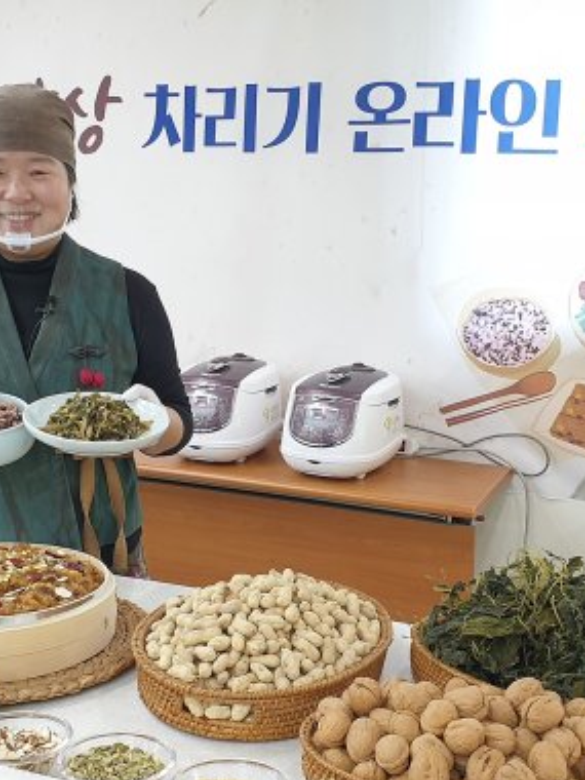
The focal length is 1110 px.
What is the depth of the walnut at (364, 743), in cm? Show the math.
Endpoints: (372, 719), (354, 762)
Actual size: about 5.7 cm
Size in pixels = sqrt((372 - 354)^2 + (762 - 719)^2) = 47 px
Distance = focal length * actual size / size in pixels = 1110 * 5.7 / 47 = 134.6 cm
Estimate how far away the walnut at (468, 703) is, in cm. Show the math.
Endpoints: (443, 697), (485, 697)
Actual size: about 5.3 cm
Size in pixels = 485 - 443 = 42 px
Distance = focal length * actual size / size in pixels = 1110 * 5.3 / 42 = 140.1 cm
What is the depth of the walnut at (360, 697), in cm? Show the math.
Endpoints: (348, 706), (379, 685)
Actual size: about 4.9 cm
Size in pixels = sqrt((379 - 348)^2 + (706 - 685)^2) = 37 px
Distance = focal length * actual size / size in pixels = 1110 * 4.9 / 37 = 147.0 cm
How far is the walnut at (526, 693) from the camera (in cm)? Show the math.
Endpoints: (509, 700), (539, 680)
Actual size: about 4.7 cm
Size in pixels = sqrt((539 - 509)^2 + (700 - 680)^2) = 36 px
Distance = focal length * actual size / size in pixels = 1110 * 4.7 / 36 = 144.9 cm
